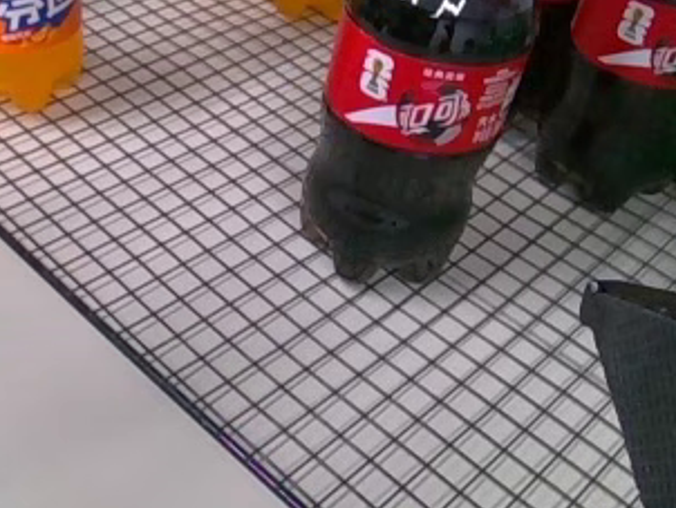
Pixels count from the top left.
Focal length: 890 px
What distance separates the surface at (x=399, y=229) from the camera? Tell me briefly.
0.311 meters, roughly.

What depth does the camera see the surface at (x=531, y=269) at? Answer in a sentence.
That's 0.362 meters.

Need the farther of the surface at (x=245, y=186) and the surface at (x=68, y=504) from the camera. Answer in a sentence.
The surface at (x=245, y=186) is the more distant one.

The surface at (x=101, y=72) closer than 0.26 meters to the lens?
no

